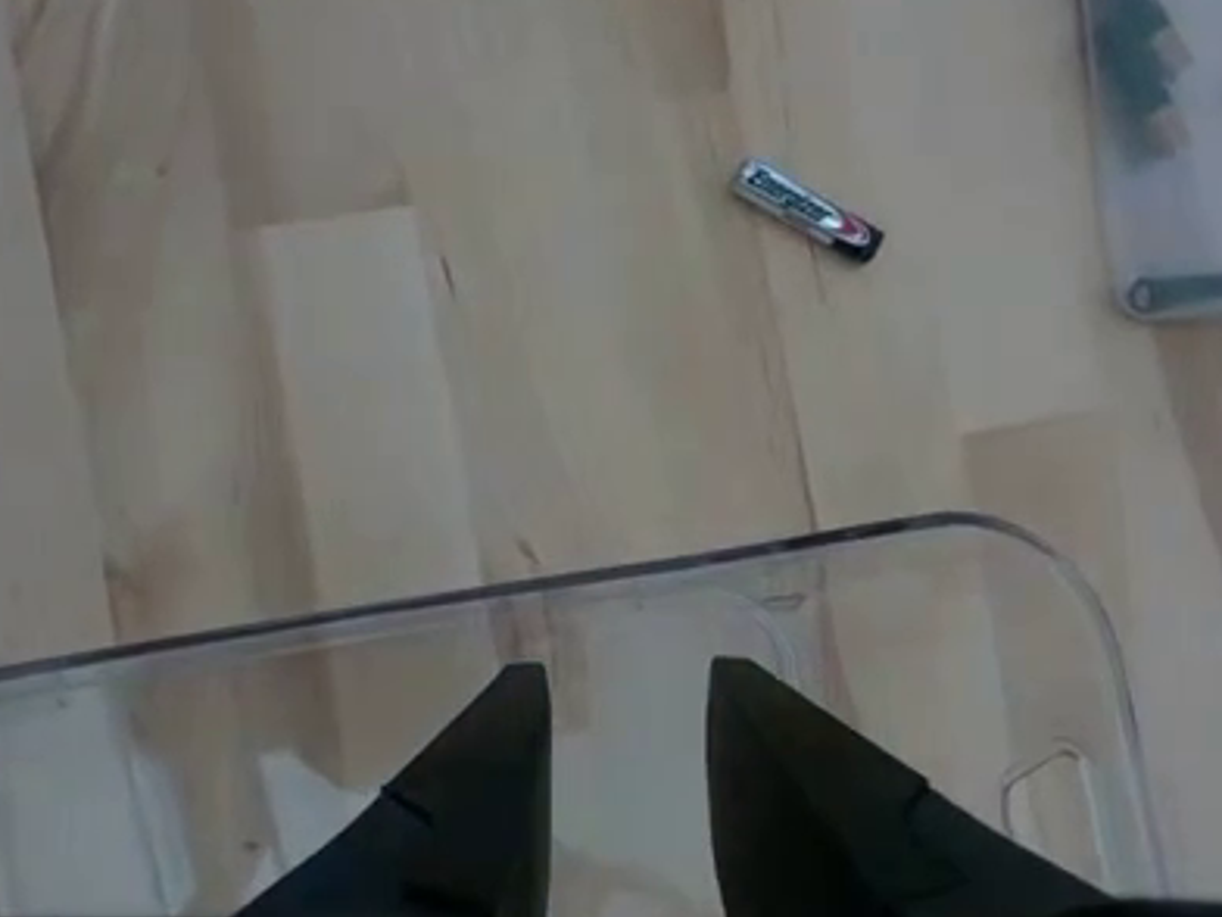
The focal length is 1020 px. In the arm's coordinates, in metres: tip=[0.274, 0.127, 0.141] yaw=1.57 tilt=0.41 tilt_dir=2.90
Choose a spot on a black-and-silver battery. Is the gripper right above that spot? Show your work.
Black-and-silver battery: at (768, 188)
Spot straight below the gripper: (494, 616)
Gap right in the picture ~ 0.074 m
Gap up in the picture ~ 0.114 m
Picture right, in the arm's axes = (cos(yaw), sin(yaw)) = (cos(1.57), sin(1.57)) = (0.001, 1.000)
Picture up, in the arm's axes = (-sin(yaw), cos(yaw)) = (-1.000, 0.001)
Move = gap right * picture right + gap up * picture up = 0.074 * (0.001, 1.000) + 0.114 * (-1.000, 0.001) = (-0.114, 0.074) m
New position = tip + move = (0.274, 0.127) + (-0.114, 0.074) = (0.160, 0.201) m
Distance to move = sqrt((-0.114)**2 + 0.074**2) = 0.136 m
Lined up (within 0.02 m)? 0.136 >= 0.02, so no
